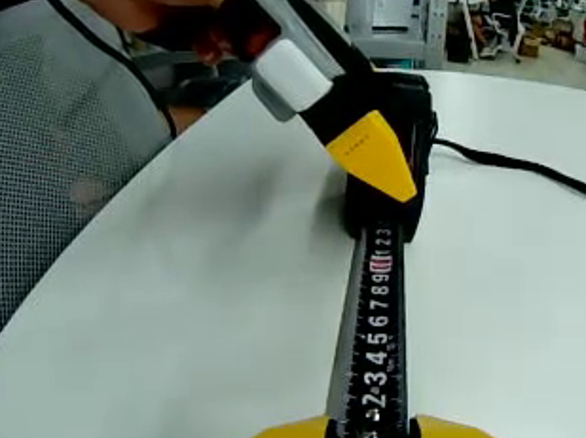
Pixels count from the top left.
Is the distance from the camera to the spot at pixel <497, 156> smaller than the distance from the camera to the spot at pixel <505, 80>?
Answer:
Yes
Depth reading at the spot at pixel <465, 406>, in centimeters? Just the number.
Answer:
13.2
What depth does the camera see the spot at pixel <241, 192> at, in centimeters? Just the number.
Answer:
28.4
Please report the distance between the lens and the spot at pixel <59, 328>. Report lengths in centimeters. Just the number.
Answer:
18.8
